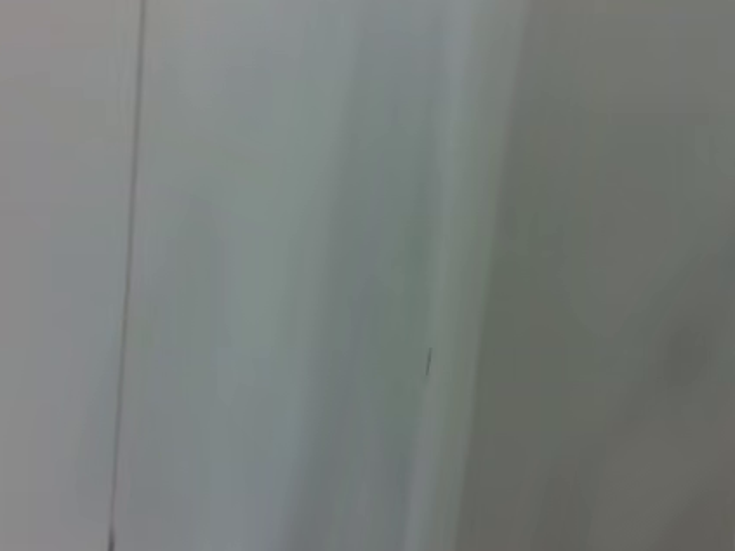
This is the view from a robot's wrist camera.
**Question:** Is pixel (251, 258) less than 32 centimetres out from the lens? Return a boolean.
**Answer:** false

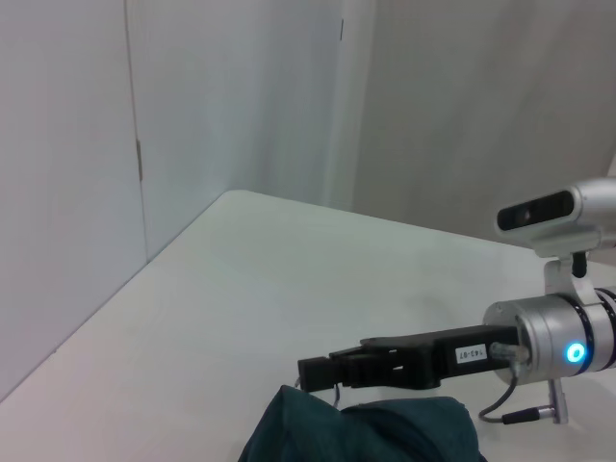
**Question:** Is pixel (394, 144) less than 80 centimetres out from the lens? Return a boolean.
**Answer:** false

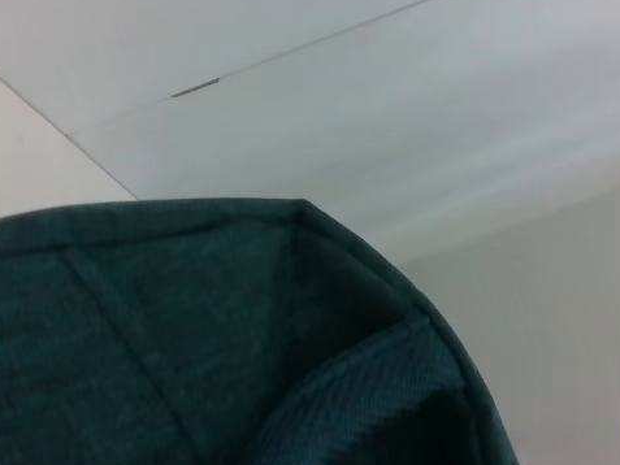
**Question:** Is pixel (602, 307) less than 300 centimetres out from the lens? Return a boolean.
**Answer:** true

